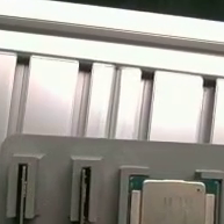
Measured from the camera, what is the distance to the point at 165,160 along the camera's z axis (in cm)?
28.4

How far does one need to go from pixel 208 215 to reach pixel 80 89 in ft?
0.364

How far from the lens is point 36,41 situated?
29.5cm

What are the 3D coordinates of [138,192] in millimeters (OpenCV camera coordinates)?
(16, 47, 267)

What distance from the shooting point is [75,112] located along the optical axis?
11.52 inches

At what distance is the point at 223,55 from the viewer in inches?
12.27

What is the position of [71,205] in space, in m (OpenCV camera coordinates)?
(-0.023, 0.053, 0.252)

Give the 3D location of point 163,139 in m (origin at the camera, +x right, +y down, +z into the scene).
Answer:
(0.032, 0.018, 0.292)

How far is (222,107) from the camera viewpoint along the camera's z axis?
29.9 cm

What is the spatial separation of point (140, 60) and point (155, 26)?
25 millimetres

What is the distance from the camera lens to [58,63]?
295mm

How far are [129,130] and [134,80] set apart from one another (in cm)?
3.2

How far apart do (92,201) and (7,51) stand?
0.112 m

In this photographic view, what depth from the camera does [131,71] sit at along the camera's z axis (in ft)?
0.980

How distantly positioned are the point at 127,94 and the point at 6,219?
0.109 meters

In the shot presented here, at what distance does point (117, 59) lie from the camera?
0.298 metres

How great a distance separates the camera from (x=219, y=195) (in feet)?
0.895
